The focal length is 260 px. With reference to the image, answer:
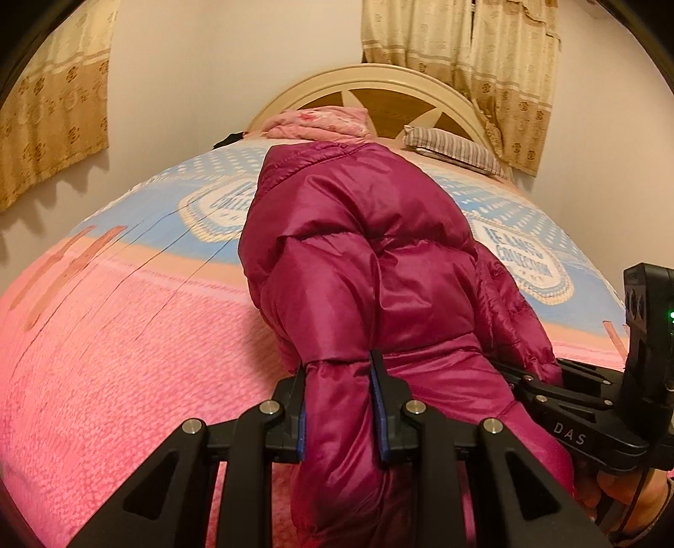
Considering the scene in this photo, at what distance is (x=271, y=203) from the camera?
0.14m

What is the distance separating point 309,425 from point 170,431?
14.1 cm

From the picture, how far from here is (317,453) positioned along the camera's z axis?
0.08 m

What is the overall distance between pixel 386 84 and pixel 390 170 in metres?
1.65

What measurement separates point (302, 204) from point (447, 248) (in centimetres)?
9.9

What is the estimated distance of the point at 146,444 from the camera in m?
0.13

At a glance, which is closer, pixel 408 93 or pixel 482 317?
pixel 482 317

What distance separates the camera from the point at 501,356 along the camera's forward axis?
156mm

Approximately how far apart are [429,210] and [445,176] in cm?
91.9

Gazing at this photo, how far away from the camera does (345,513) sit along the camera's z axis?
0.224 ft

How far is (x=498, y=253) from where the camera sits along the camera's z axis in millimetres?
442

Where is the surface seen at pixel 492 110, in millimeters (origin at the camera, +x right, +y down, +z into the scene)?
(1028, -1214, 1201)

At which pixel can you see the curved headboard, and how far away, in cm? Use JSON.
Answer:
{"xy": [379, 80], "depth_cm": 121.7}

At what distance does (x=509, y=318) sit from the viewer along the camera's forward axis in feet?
0.56

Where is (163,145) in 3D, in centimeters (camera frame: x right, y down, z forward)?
(-117.5, -97.7, 124.7)

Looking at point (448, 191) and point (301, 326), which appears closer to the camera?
point (301, 326)

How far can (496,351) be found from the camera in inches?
6.26

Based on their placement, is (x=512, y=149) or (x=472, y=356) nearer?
(x=472, y=356)
